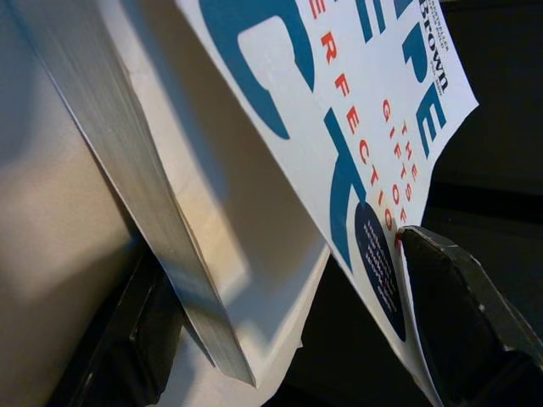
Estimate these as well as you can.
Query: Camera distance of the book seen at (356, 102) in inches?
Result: 3.9 inches
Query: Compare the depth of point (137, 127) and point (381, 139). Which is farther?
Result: point (381, 139)
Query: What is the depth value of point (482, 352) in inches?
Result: 2.6 inches
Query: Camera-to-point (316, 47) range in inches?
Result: 3.2 inches
